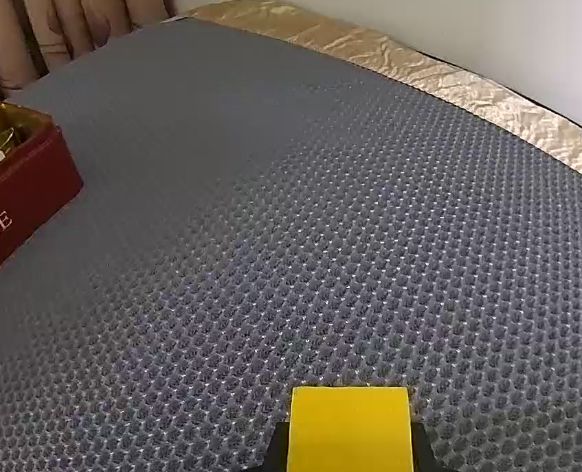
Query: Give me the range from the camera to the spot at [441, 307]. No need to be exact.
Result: 16 centimeters
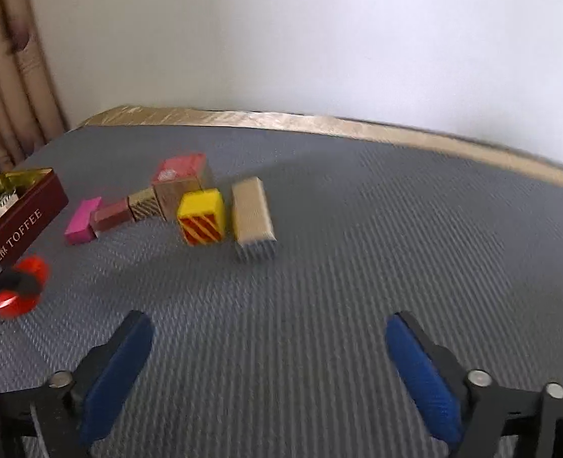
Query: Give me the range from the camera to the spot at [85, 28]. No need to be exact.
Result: 54 centimeters
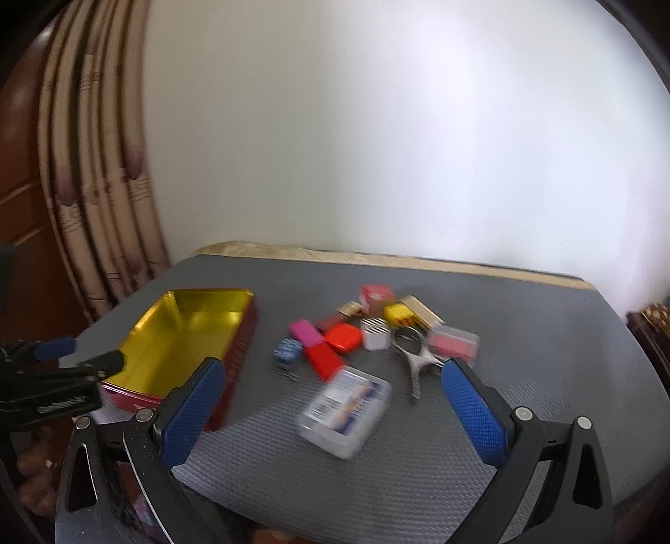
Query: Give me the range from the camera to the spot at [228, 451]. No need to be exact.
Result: 21 centimeters
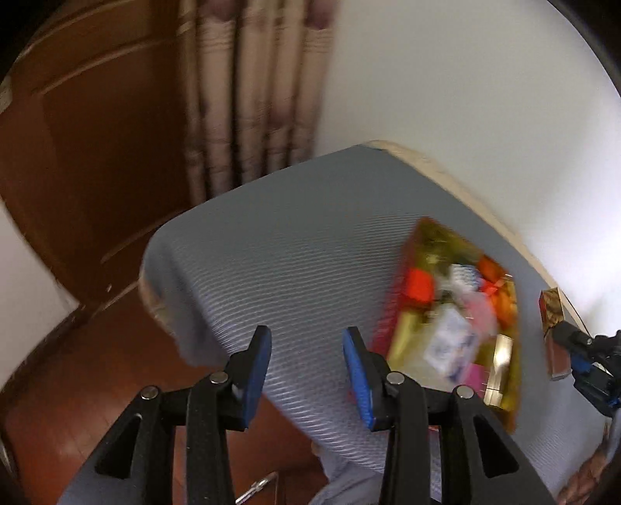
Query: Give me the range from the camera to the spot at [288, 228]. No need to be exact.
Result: 30 centimeters
